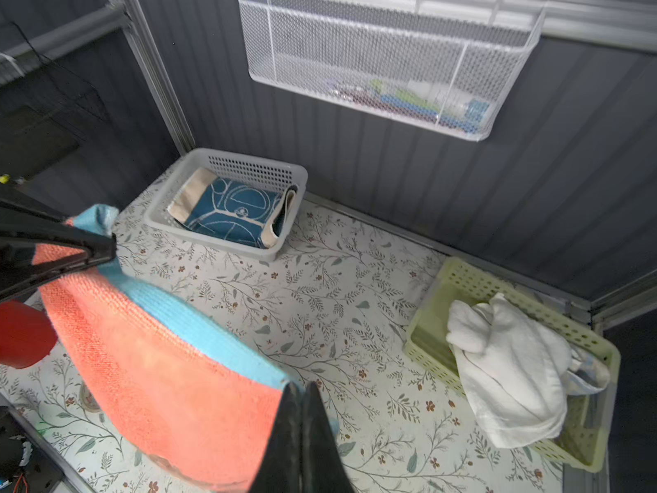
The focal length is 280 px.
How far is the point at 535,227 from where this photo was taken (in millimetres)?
599

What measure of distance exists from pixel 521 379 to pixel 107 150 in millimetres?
1016

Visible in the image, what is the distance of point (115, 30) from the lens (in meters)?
0.599

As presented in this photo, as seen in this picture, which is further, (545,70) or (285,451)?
(545,70)

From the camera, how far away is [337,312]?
618 millimetres

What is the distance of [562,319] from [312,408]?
638mm

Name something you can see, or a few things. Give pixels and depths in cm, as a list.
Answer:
- green basket (600, 354): 53.1 cm
- white towel (511, 367): 45.5 cm
- blue towel (229, 214): 71.7 cm
- white basket (255, 169): 73.5 cm

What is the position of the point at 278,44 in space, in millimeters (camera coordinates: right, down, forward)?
(-77, -286, 406)

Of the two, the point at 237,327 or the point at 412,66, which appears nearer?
the point at 412,66

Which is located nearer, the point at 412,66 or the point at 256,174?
the point at 412,66

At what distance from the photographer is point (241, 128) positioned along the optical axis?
0.764m

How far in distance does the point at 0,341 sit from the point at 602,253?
1142 millimetres

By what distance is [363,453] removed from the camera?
1.603ft

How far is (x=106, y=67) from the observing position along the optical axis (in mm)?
618

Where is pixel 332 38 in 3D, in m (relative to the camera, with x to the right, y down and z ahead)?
(0.004, -0.268, 0.376)

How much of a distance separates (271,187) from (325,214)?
0.166 meters

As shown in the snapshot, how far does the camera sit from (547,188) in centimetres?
53.0

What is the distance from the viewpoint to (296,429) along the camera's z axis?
72 millimetres
